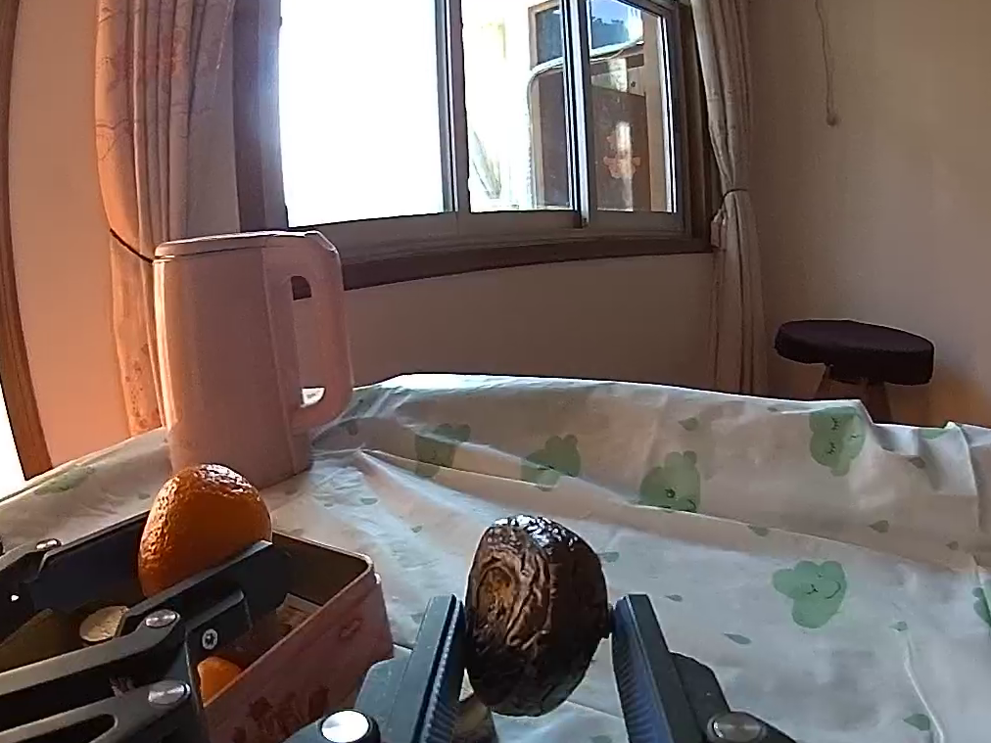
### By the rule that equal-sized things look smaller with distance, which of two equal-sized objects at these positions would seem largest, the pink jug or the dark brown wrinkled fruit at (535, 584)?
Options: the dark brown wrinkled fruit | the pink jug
the dark brown wrinkled fruit

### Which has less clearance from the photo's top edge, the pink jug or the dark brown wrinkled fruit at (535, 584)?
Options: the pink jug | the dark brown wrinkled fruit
the pink jug

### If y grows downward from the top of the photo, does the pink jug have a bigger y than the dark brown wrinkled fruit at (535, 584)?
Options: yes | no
no

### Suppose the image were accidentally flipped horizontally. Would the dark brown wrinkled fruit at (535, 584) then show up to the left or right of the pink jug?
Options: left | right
left

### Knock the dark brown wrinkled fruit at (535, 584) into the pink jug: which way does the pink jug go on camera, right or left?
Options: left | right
left

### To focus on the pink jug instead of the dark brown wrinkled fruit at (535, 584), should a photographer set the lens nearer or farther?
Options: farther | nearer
farther

